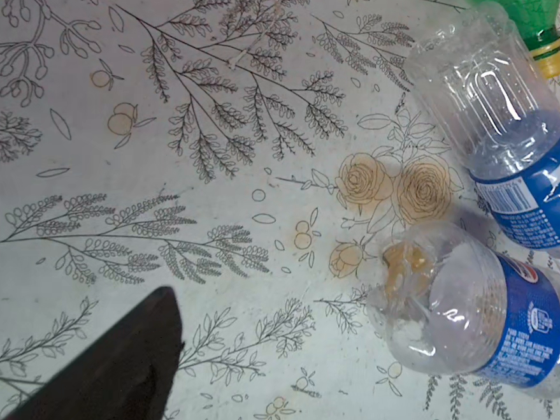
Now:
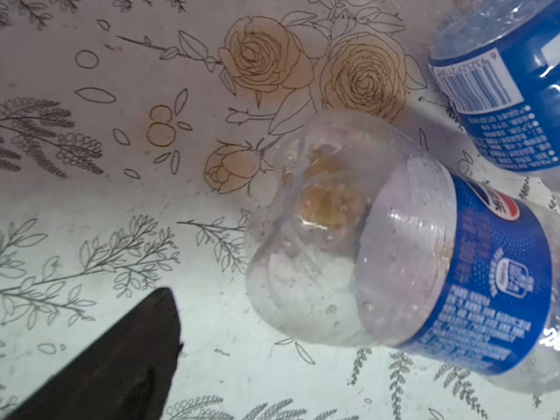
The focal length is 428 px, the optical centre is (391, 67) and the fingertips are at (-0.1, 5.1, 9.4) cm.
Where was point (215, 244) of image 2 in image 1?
[337, 314]
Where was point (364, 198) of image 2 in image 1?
[453, 279]
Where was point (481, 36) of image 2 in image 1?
[510, 168]
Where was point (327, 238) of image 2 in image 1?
[431, 307]
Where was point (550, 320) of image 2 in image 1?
out of view
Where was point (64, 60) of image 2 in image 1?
[245, 197]
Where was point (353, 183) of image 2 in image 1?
[443, 269]
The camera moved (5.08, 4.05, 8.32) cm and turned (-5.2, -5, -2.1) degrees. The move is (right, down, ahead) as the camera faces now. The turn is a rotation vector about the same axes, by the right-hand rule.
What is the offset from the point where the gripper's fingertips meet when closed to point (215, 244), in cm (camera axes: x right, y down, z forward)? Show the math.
Match in image 1: (337, 314)
Lens distortion: small
With the camera's turn undone = (337, 314) rotated by (5.2, 5, 2.1) degrees = (368, 262)
Parallax in x = 368 - 215 = 153 px
Pixels from centre = 368 - 391 = -23 px
Depth = (focal length · move right - pixels from centre · move ahead) / parallax = (428 · 5.08 - (-23) · 8.32) / 153 = (2174.24 - (-191.36)) / 153 = 2365.6 / 153 = 15.5 cm
Right of the camera ≈ -6.3 cm
Down from the camera ≈ 5.9 cm
Offset = (right, down, depth) - fingertips = (-6.3, 5.9, 15.5) - (-0.1, 5.1, 9.4) = (-6.2, 0.8, 6.1) cm
Between the fingers? no
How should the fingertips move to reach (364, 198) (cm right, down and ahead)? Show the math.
Match in image 1: (453, 279)
Lens distortion: small
With the camera's turn undone = (453, 279) rotated by (5.2, 5, 2.1) degrees = (481, 238)
Parallax in x = 481 - 364 = 117 px
Pixels from centre = 481 - 391 = 90 px
Depth = (focal length · move right - pixels from centre · move ahead) / parallax = (428 · 5.08 - 90 · 8.32) / 117 = (2174.24 - 748.8) / 117 = 1425.44 / 117 = 12.2 cm
Right of the camera ≈ -0.8 cm
Down from the camera ≈ 3.5 cm
Offset = (right, down, depth) - fingertips = (-0.8, 3.5, 12.2) - (-0.1, 5.1, 9.4) = (-0.7, -1.6, 2.8) cm
Between the fingers? no
